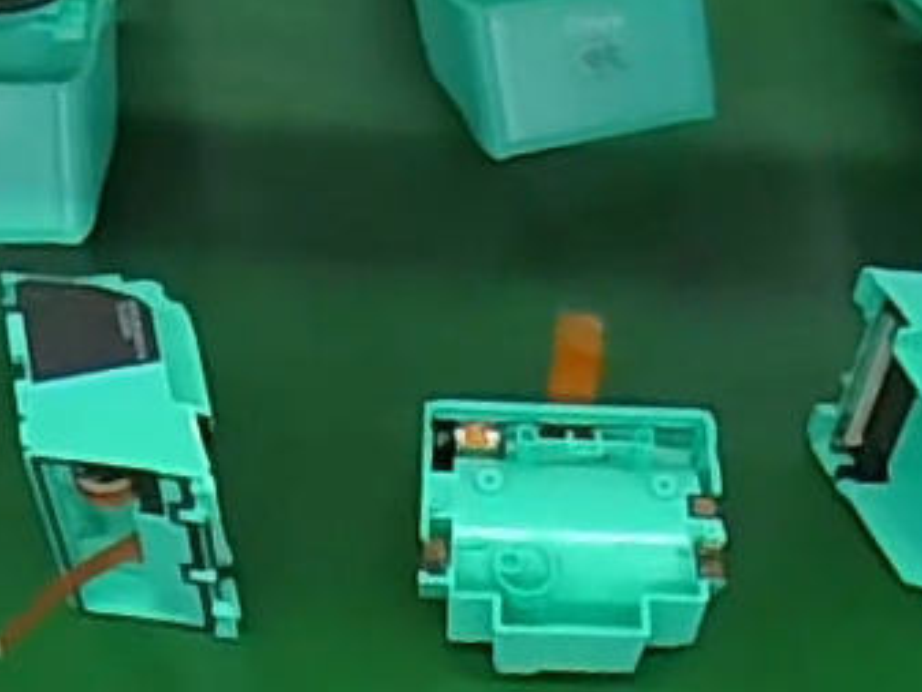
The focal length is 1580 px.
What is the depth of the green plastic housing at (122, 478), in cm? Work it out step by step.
Opposite edges: (92, 275), (145, 621)
True span ≈ 8.7 cm
Span in the image = √((145 − 92)² + (621 − 275)²) = 350 px
Distance from the camera = focal length × true span / span in the image = 1580 × 8.7 / 350 = 39.3 cm
